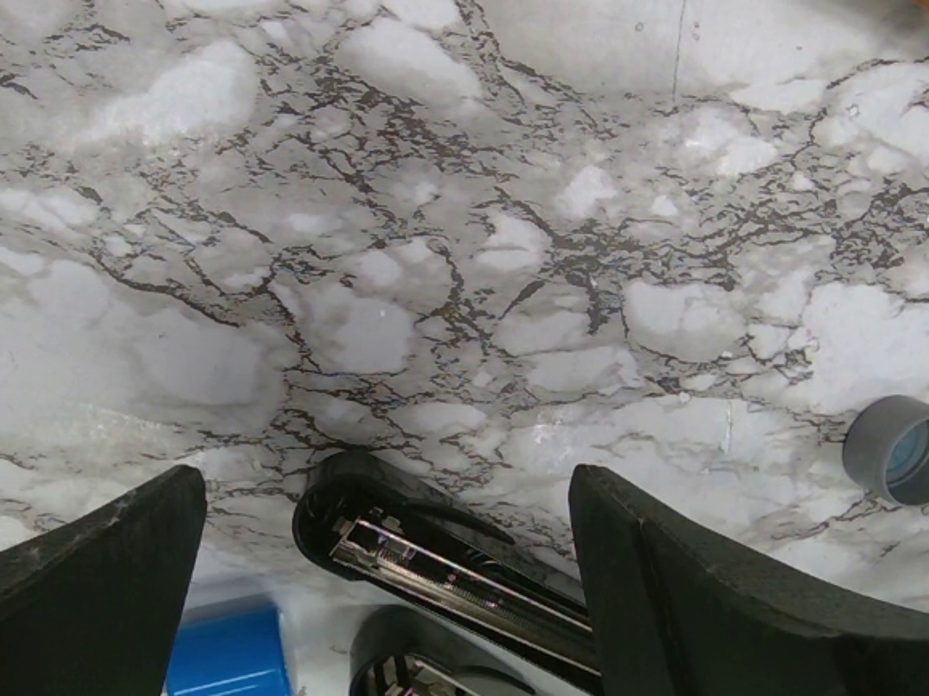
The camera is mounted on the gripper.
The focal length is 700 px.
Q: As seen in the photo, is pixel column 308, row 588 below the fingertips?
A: yes
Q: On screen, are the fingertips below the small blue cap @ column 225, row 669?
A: no
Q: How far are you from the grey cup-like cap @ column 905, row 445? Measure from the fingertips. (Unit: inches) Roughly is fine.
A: 7 inches
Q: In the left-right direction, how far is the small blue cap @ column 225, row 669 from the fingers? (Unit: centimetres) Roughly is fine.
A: left: 5 centimetres
